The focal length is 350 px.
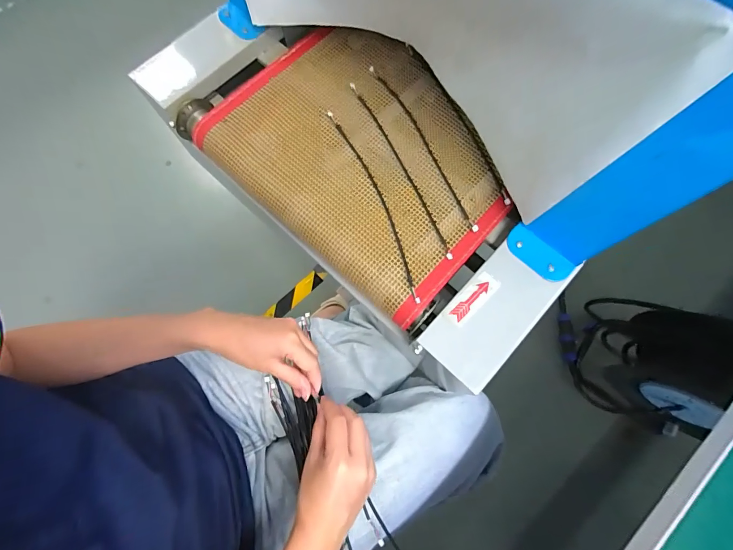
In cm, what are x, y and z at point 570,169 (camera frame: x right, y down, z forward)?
(18.2, -9.4, 31.6)

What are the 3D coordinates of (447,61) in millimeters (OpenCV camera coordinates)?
(97, -256, 425)

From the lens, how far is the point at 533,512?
0.93 m

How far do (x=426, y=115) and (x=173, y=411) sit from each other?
18.52 inches

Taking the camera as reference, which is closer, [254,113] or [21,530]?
[21,530]

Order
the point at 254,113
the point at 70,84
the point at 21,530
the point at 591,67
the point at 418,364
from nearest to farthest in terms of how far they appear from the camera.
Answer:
the point at 21,530 < the point at 591,67 < the point at 254,113 < the point at 418,364 < the point at 70,84

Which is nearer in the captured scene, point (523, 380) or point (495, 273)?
point (495, 273)

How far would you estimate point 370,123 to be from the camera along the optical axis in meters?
0.48

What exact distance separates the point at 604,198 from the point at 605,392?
825 millimetres

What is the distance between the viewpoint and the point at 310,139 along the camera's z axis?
484mm

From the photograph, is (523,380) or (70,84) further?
(70,84)

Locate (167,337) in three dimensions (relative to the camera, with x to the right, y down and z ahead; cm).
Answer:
(-18.8, 5.9, 33.5)

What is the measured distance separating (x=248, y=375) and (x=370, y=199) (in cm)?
27.6

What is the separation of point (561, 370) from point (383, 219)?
842 mm

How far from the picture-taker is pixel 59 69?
163.7 cm

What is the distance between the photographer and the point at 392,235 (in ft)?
1.43

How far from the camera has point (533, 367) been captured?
1037mm

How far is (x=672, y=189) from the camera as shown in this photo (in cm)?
25.9

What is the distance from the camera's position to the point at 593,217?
13.02 inches

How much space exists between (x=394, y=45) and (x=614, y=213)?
0.39m

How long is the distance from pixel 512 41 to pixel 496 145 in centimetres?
11.0

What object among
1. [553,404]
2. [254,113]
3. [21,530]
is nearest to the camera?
[21,530]

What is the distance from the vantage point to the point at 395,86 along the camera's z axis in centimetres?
50.6
